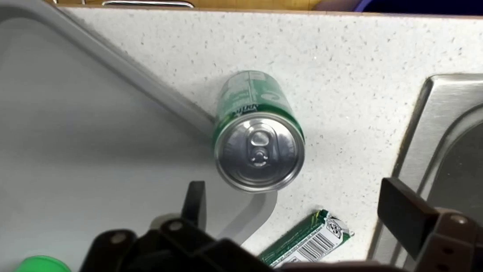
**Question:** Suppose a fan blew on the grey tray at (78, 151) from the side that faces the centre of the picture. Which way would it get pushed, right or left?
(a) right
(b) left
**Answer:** (b)

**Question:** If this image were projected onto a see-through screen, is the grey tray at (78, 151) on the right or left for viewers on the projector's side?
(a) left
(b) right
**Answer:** (a)

